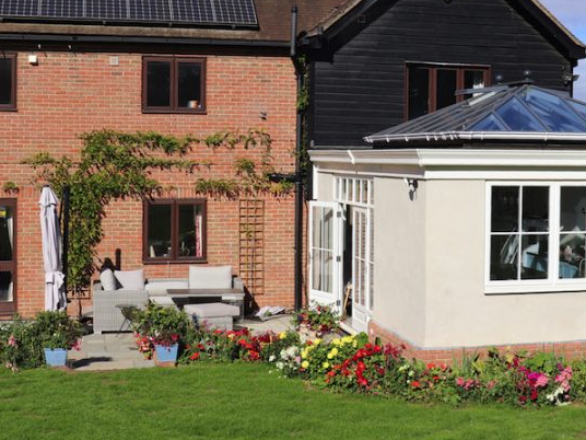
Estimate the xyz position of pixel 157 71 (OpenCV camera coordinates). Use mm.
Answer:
(-2683, -2965, 18484)

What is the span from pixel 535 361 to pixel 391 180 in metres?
3.49

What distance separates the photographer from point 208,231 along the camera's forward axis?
18714 millimetres

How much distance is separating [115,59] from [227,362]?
278 inches

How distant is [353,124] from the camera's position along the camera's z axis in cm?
1843

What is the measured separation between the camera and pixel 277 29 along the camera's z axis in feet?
62.0

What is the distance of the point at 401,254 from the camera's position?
1360 cm

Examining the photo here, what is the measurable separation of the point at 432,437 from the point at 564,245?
4133mm

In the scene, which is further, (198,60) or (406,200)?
(198,60)

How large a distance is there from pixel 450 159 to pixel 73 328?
642 cm

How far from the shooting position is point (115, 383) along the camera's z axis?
1319 cm

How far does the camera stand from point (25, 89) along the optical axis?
59.3 ft

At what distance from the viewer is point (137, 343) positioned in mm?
15661

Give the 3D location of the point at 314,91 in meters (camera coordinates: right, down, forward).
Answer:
(0.43, -2.56, 18.22)

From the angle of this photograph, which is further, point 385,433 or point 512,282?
point 512,282

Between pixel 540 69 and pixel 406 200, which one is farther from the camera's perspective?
pixel 540 69

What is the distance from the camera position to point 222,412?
11.6 m

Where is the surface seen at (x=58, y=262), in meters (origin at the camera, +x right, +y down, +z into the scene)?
(-4.16, 0.74, 16.88)

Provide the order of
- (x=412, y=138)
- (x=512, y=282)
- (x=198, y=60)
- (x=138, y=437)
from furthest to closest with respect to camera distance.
(x=198, y=60)
(x=412, y=138)
(x=512, y=282)
(x=138, y=437)

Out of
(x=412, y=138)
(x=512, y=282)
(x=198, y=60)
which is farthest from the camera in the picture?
(x=198, y=60)

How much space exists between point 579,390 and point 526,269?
185 centimetres

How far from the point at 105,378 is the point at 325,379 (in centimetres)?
316

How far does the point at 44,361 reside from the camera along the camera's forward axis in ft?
46.5
